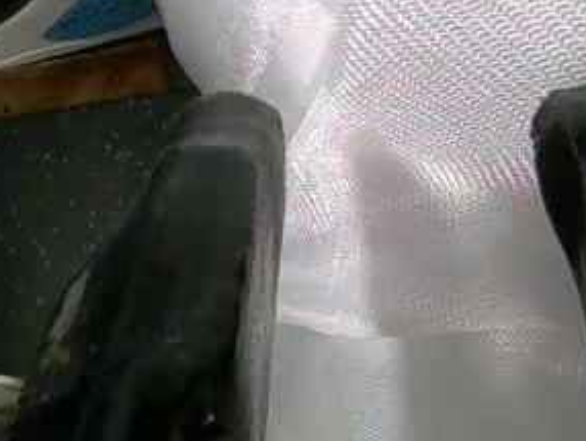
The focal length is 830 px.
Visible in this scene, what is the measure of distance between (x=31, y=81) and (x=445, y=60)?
0.655 metres

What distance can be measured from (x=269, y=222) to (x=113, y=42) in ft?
2.218

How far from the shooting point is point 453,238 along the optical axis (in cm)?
14.1

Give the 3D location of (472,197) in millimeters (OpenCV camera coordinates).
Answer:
(28, -4, 130)

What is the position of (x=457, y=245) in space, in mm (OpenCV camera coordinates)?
(28, 4, 141)

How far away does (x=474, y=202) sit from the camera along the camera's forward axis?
0.130 meters

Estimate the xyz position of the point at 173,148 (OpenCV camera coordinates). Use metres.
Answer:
(-0.011, -0.007, 0.078)

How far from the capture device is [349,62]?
13.5 centimetres

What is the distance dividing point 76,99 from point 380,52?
2.032 ft

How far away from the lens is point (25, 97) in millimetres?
708

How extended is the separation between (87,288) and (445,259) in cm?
9.1

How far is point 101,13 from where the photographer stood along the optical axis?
629mm

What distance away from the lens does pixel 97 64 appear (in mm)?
716

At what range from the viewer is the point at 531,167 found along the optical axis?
11.3 centimetres

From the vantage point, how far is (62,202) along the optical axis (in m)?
0.655

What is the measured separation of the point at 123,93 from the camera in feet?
2.315
